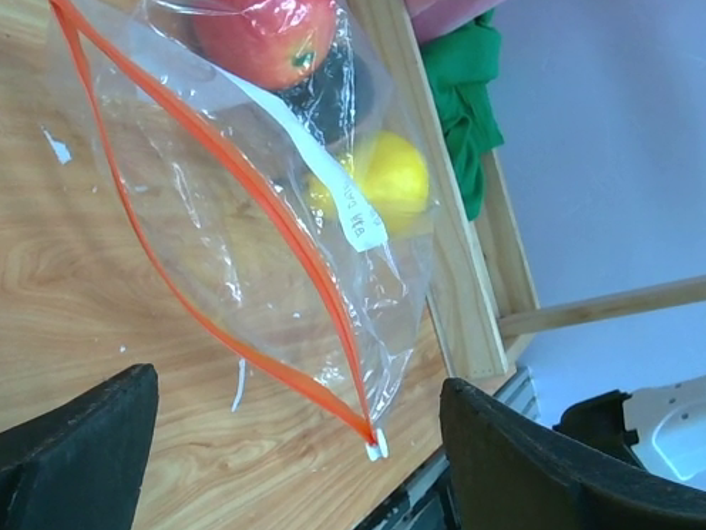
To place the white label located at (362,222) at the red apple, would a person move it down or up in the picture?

up

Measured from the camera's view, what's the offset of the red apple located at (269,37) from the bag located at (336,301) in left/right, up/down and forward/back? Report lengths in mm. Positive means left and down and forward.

[30, -137, 57]

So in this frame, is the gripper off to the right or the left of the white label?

left

